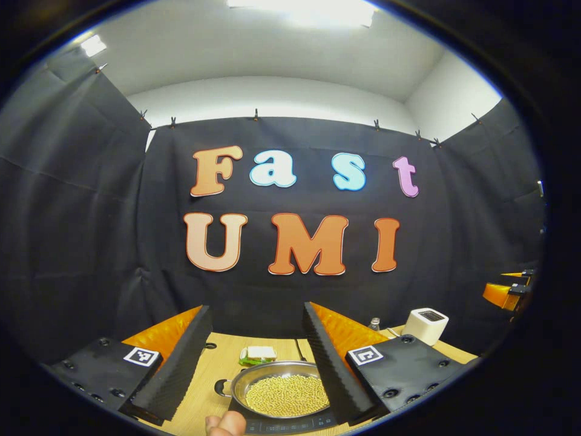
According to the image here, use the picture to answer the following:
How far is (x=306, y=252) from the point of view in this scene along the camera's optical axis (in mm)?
836

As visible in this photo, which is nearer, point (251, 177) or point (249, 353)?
point (249, 353)

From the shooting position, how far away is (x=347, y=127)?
0.94 m

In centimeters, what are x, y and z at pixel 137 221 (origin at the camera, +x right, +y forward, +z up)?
(-74.7, 73.5, -2.2)

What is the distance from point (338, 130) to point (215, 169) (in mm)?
692

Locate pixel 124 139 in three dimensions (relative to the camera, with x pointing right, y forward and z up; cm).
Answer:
(-77.3, 60.6, 45.0)

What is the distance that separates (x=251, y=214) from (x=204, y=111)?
4.359 feet

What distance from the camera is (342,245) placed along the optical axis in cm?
84.6

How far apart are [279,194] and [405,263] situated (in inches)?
29.41

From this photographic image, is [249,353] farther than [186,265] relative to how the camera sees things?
No

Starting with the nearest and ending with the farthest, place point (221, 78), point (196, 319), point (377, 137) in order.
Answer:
1. point (196, 319)
2. point (377, 137)
3. point (221, 78)

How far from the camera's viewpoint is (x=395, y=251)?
2.768 feet

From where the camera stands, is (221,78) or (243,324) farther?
(221,78)

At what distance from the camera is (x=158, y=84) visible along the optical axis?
1.33m

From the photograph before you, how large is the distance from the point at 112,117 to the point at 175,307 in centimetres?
115.0

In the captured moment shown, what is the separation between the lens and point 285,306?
2.657 feet

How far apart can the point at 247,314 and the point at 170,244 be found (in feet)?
1.81

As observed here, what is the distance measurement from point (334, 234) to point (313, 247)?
0.367 feet

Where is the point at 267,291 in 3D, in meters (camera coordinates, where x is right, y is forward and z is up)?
(-0.091, 0.819, -0.379)

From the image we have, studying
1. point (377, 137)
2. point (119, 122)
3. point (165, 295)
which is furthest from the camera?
point (377, 137)

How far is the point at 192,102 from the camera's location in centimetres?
138.6

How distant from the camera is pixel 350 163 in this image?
2.951ft

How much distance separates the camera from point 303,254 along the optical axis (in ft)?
2.74
